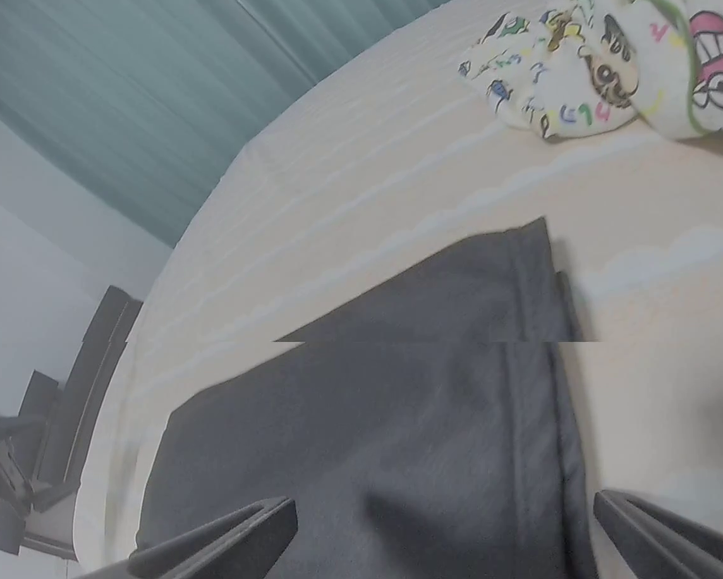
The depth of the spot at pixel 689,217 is 0.087 m.
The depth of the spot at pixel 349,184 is 0.300 m.
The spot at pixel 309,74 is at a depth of 1.378 m.
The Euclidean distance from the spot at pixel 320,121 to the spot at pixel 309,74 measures 1.051 m.
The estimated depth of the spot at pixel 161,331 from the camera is 0.515 m.
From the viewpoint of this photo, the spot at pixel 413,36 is 0.659 m away.
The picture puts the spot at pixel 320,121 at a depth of 0.579 m.
